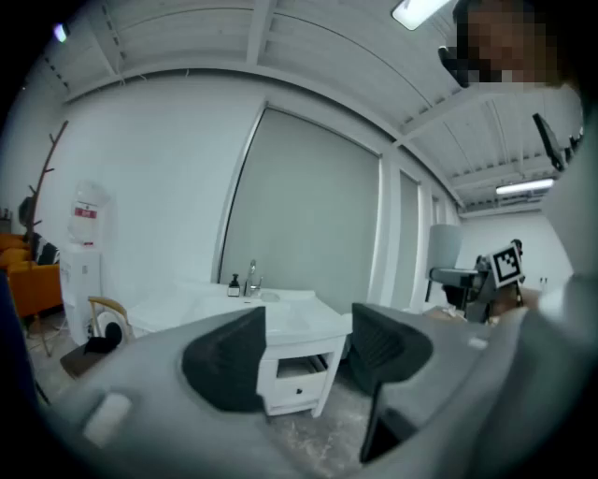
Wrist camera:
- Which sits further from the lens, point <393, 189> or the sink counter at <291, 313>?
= point <393, 189>
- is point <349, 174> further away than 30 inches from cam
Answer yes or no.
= yes
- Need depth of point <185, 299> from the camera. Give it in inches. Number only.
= 25.9
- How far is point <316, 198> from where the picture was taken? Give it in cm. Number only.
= 137.3
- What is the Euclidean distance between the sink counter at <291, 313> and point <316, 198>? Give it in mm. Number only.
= 1052
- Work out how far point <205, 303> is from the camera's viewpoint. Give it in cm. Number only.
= 69.3
